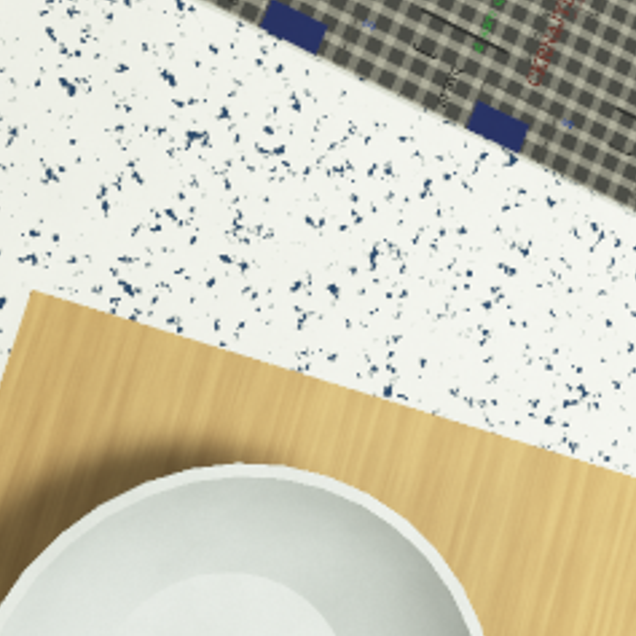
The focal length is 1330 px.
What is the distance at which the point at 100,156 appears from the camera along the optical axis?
34.3 centimetres

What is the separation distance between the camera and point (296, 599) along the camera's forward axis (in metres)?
0.34

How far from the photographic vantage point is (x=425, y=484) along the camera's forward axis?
0.36 metres

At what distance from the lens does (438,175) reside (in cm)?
36.2

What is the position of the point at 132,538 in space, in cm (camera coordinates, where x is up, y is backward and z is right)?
(-5.2, -32.2, -4.4)

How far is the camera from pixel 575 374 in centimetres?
36.7

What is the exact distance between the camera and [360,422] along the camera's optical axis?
354 millimetres

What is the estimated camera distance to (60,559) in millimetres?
306

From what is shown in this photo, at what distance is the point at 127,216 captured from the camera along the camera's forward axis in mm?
344

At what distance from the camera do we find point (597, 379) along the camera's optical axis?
36.9 centimetres

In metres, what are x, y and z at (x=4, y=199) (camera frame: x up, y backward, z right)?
(0.030, -0.338, -0.078)
